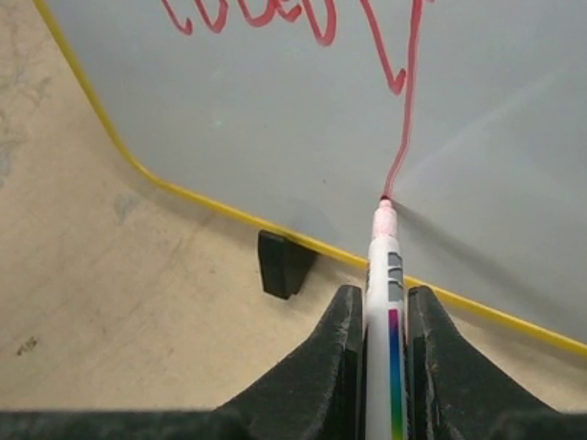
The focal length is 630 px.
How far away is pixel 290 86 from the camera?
0.206 metres

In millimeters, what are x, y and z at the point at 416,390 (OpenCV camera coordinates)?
(22, 30, 109)

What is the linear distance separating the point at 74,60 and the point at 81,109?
118 mm

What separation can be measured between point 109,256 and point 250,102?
0.157 meters

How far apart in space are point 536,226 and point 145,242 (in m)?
0.217

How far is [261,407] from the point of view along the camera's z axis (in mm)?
83

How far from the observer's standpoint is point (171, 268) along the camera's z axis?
325 millimetres

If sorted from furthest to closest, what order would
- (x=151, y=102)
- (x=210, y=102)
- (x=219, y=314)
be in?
(x=219, y=314) > (x=151, y=102) > (x=210, y=102)

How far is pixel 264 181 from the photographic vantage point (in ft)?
0.844

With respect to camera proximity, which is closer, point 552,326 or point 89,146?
point 552,326

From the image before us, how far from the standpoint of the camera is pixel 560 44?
0.133 metres

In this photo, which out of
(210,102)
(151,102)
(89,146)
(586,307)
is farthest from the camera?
(89,146)

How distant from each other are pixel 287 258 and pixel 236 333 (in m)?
0.049

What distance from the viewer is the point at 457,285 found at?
0.226 m

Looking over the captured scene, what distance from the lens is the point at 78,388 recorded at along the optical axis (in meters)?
0.324

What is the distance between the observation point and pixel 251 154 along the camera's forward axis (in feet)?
0.817

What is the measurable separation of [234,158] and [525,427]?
23.2 cm

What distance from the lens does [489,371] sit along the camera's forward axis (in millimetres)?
92

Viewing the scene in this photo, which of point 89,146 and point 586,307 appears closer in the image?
point 586,307

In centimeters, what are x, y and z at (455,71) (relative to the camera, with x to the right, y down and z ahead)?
(4.2, -3.8, 15.8)

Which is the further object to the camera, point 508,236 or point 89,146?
point 89,146

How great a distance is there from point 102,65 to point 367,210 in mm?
128

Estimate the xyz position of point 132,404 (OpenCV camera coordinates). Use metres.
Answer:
(-0.073, 0.086, 0.306)
